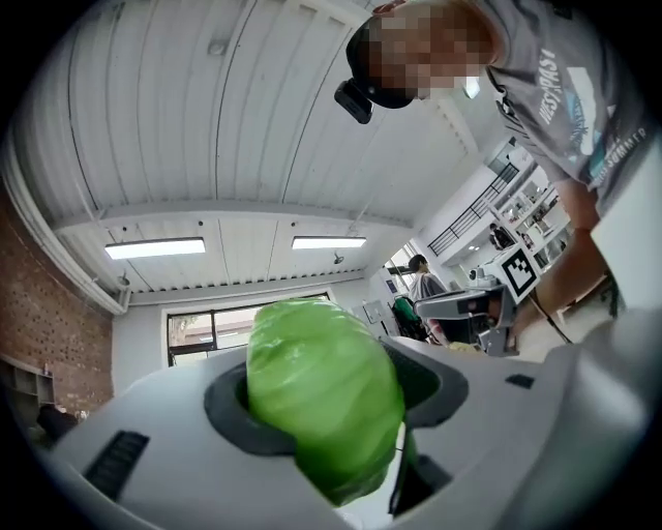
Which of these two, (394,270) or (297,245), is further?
(394,270)

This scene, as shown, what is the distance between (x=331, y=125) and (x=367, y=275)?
381.6 cm

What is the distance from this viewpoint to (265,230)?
6.542 feet

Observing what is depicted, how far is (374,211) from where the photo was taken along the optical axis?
99.34 inches

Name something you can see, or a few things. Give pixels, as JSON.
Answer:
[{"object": "cabbage", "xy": [323, 399]}]

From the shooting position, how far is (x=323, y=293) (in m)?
3.874

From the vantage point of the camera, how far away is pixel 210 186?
1.219 m

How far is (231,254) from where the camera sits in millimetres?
2070

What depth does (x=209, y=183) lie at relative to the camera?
1189 mm

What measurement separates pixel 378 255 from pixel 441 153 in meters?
2.625

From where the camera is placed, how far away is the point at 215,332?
7.819 ft

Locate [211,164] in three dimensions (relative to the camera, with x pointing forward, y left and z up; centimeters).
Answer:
(105.6, 110.8, 90.9)

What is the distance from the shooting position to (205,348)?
2.153m

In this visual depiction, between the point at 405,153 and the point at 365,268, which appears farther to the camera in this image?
the point at 365,268

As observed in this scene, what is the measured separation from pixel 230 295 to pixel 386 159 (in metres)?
3.368

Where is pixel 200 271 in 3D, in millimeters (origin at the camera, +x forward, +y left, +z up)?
(2066, 2151, -131)

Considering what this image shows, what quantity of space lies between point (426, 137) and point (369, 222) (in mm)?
1494

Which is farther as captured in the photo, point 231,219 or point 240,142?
point 231,219
